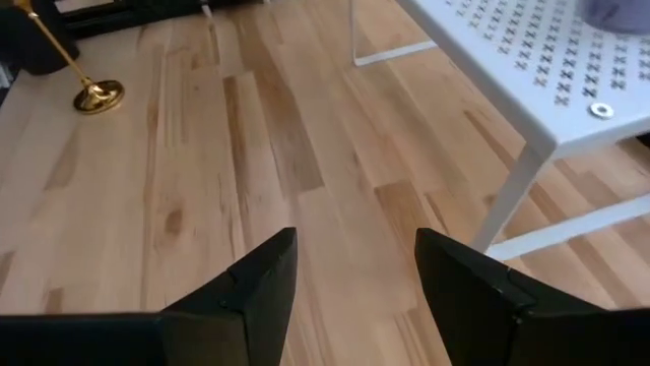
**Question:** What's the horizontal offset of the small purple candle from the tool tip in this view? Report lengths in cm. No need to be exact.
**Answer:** 15 cm right

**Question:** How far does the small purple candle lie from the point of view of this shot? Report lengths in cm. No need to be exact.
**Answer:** 19 cm

